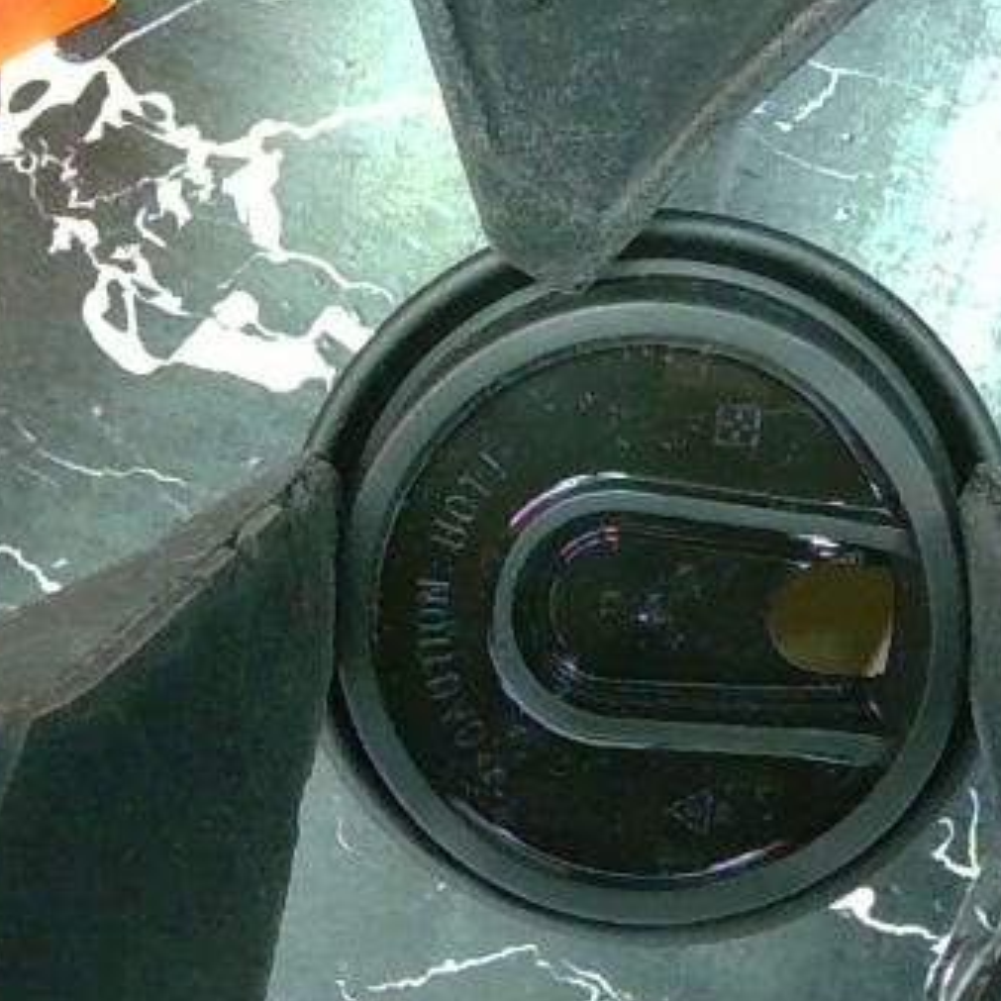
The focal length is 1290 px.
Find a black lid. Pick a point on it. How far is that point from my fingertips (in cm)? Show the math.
Where the fingertips would meet: pixel (647, 486), depth: about 14.9 cm
Black lid: pixel (651, 455), depth: about 13.7 cm
Ahead = object depth - fingertip depth = 13.7 - 14.9 = -1.2 cm
Right of the fingertips: about 0.1 cm
Down from the fingertips: about -0.5 cm
Total distance = sqrt(ahead^2 + right^2 + down^2) = sqrt((-1.2)^2 + 0.1^2 + (-0.5)^2) = 1.3 cm
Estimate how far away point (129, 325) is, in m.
0.260
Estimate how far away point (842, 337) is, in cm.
14.2
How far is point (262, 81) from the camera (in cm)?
25.5
